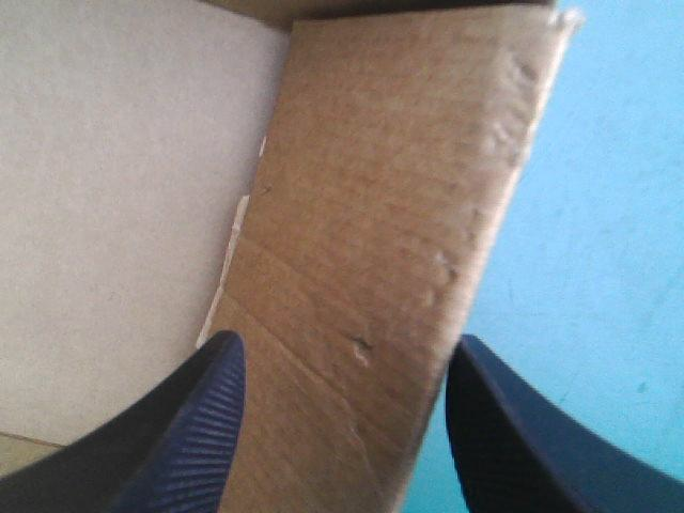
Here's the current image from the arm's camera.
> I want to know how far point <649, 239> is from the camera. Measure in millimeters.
Somewhere near 226 millimeters.
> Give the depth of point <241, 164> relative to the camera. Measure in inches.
Maybe 7.7 inches.
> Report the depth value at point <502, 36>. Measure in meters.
0.105 meters or so.
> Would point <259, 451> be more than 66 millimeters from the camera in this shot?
yes
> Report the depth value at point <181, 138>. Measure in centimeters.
Its depth is about 19.2 centimeters.
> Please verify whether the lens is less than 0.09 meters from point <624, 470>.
yes
